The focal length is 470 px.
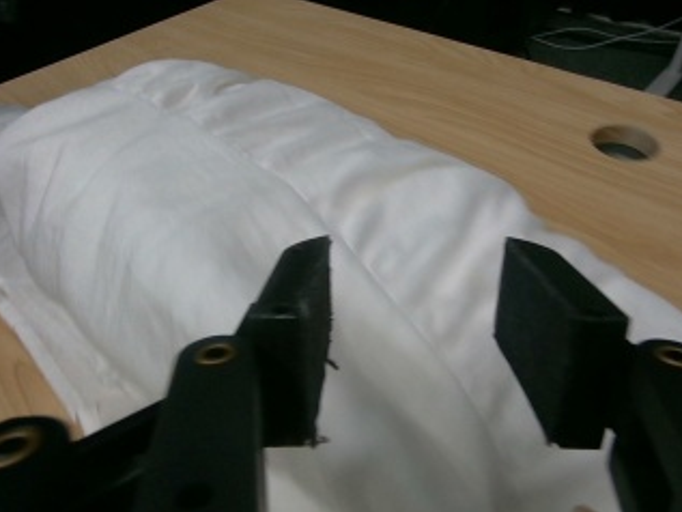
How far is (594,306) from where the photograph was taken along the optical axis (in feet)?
0.23

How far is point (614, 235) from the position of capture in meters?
0.28

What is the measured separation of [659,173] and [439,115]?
0.566 ft

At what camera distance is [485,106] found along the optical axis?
15.71 inches

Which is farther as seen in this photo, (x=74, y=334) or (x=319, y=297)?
(x=74, y=334)

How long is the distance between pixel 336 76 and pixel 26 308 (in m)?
0.33

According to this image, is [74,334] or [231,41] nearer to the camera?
[74,334]

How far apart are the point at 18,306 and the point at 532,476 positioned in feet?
0.95

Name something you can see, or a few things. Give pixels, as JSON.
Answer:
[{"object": "garment", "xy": [149, 214]}]

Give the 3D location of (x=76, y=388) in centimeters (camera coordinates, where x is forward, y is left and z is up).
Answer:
(24.1, 13.2, -6.6)

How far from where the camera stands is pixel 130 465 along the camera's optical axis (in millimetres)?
66

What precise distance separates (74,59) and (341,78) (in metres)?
0.32

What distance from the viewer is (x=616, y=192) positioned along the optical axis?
30.9 cm

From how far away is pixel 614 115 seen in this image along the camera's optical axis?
1.224 feet

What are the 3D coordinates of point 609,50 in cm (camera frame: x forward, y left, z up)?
(175.5, -105.2, 80.4)

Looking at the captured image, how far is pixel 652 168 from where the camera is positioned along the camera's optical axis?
0.32m

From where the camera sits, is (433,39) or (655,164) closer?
(655,164)

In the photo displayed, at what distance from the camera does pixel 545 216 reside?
0.30m
